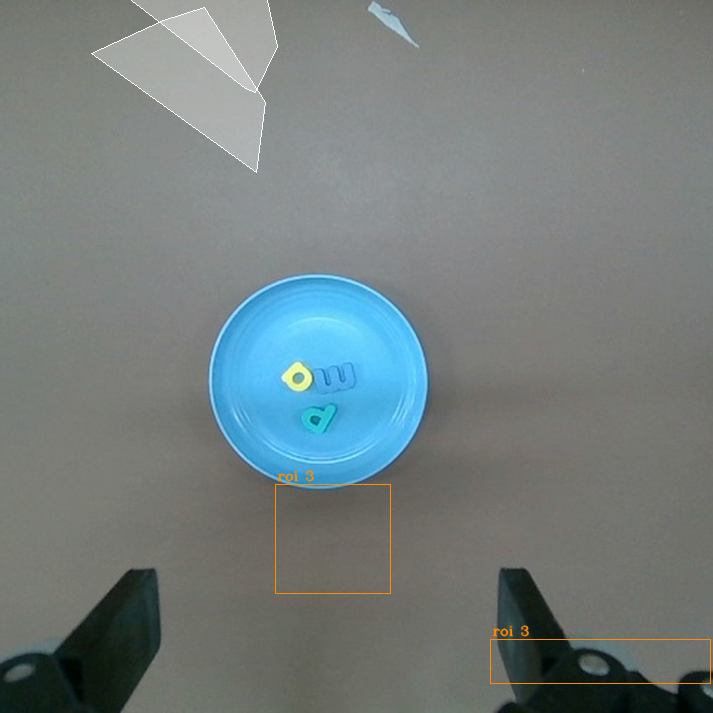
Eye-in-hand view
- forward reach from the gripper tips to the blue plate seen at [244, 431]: 36.9 cm
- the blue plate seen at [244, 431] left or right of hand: left
